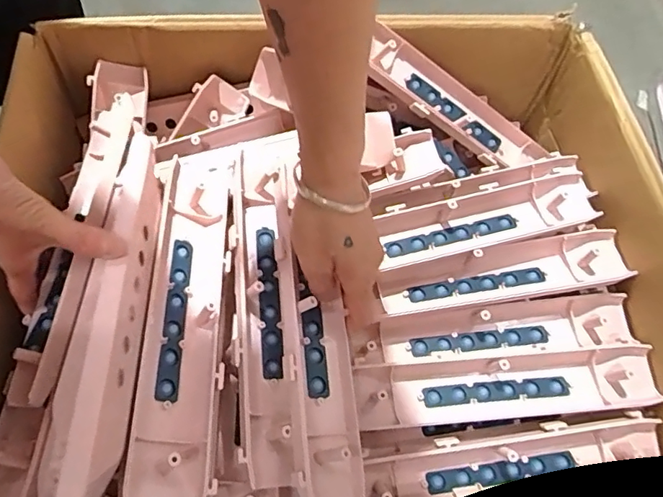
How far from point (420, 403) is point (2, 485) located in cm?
32.5

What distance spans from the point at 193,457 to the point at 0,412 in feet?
0.54

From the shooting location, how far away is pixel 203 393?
0.36 metres

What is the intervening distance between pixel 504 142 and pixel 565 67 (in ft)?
0.31

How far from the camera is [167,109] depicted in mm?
528

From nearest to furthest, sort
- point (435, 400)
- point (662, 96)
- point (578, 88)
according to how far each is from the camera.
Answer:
point (435, 400) < point (578, 88) < point (662, 96)

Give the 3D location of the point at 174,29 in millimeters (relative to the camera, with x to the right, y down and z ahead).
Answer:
(-151, -210, 477)

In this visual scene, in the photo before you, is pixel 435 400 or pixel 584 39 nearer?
pixel 435 400

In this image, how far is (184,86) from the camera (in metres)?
0.52

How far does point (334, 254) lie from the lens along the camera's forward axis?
351 millimetres

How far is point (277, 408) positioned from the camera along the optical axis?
37.9 centimetres

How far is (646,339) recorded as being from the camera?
473 millimetres

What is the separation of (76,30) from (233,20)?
149 mm

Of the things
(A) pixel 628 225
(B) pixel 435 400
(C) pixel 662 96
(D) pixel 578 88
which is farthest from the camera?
(C) pixel 662 96

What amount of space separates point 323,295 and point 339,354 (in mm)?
54

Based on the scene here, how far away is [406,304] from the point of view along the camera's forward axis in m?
0.47

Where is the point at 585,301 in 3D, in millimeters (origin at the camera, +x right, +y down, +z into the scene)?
(236, 50, 495)

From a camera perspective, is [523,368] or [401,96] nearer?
[523,368]

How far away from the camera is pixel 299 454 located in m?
0.34

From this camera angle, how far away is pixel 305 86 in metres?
0.31

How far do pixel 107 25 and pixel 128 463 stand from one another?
39.3 centimetres

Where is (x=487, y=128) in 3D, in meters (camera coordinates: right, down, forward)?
(0.168, -0.130, 0.564)

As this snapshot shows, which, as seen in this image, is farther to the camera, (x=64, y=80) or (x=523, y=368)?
(x=64, y=80)
